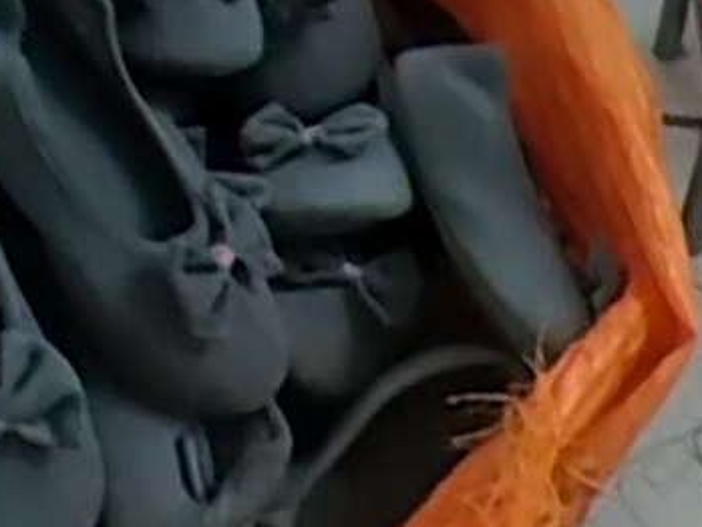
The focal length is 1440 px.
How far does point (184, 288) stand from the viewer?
2.026ft

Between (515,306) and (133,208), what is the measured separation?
0.610 feet

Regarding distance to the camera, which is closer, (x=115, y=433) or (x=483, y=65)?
(x=115, y=433)

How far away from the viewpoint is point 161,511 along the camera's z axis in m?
0.621

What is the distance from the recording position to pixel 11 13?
0.616m

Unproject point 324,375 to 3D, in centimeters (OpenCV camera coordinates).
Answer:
(-1.3, 5.5, 71.5)

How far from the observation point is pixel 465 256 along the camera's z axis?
71.7 centimetres

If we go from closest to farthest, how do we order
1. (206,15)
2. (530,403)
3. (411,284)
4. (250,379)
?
1. (530,403)
2. (250,379)
3. (411,284)
4. (206,15)

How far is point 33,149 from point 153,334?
9.3cm

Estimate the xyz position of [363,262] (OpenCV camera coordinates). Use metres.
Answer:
(0.006, -0.001, 0.743)

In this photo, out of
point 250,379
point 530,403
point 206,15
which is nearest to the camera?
point 530,403

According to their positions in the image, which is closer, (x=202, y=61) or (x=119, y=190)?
(x=119, y=190)

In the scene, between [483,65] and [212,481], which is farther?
[483,65]

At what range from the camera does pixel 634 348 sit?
64.0 cm

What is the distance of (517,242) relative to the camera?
27.84 inches

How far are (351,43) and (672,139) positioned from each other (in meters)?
0.479

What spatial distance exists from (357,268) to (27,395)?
8.71 inches

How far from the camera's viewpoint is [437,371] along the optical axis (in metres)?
0.703

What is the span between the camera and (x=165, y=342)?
62.4cm

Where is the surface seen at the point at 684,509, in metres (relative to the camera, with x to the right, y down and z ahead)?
(0.234, 0.173, 0.998)

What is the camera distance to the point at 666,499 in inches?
39.67

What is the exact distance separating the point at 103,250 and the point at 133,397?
0.230 ft

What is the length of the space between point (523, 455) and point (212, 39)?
361mm
